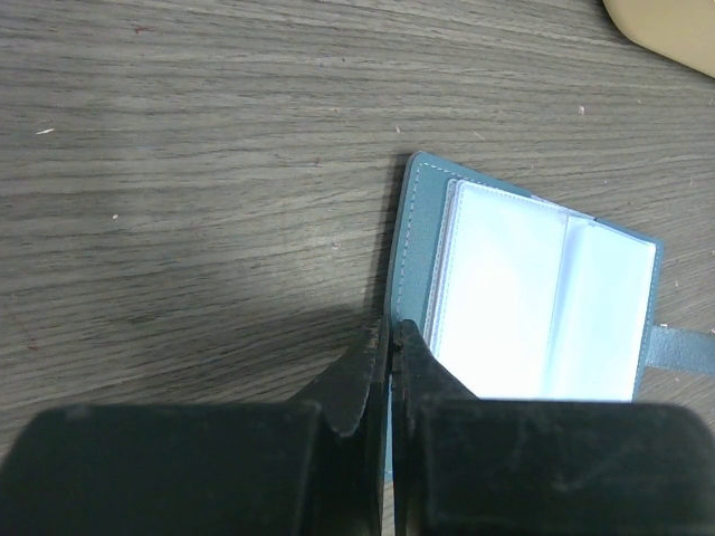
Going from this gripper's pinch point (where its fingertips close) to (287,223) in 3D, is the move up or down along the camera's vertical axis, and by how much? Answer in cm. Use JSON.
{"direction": "up", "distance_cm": 3.1}

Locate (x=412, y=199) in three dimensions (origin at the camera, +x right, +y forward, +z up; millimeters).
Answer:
(18, 152, 22)

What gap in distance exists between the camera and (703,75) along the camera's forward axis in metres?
0.24

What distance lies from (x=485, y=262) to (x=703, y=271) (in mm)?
183

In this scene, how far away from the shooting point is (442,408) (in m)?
0.04

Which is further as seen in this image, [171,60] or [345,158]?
[345,158]

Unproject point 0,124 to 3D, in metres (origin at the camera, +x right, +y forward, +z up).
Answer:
(-0.074, 0.105, 0.030)

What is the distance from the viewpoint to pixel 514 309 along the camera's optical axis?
6.86 inches

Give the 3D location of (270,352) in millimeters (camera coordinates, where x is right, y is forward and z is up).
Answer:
(-24, 138, -24)

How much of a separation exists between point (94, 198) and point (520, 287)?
0.448ft

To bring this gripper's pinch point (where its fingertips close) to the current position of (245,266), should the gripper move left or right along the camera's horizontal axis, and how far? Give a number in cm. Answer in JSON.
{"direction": "left", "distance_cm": 3.9}

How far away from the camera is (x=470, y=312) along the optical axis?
6.49 inches

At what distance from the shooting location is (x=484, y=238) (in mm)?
165

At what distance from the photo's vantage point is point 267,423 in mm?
34

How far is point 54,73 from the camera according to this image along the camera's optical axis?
109 millimetres

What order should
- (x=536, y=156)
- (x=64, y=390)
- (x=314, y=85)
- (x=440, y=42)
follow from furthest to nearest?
(x=536, y=156)
(x=440, y=42)
(x=314, y=85)
(x=64, y=390)

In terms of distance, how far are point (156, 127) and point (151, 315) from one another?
45 mm

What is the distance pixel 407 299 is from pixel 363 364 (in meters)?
0.05

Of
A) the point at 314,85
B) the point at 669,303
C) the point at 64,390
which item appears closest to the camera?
the point at 64,390

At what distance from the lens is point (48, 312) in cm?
11.2

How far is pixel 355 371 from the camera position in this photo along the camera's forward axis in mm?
98

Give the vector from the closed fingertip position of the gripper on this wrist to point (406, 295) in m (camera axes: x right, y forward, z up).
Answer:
(0.006, 0.004, 0.010)

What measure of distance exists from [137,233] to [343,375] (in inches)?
2.45

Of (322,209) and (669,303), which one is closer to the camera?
(322,209)

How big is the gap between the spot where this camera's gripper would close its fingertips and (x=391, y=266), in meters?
0.02
